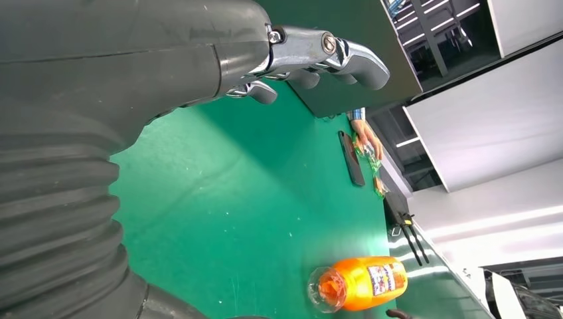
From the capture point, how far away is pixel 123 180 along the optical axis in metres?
0.20
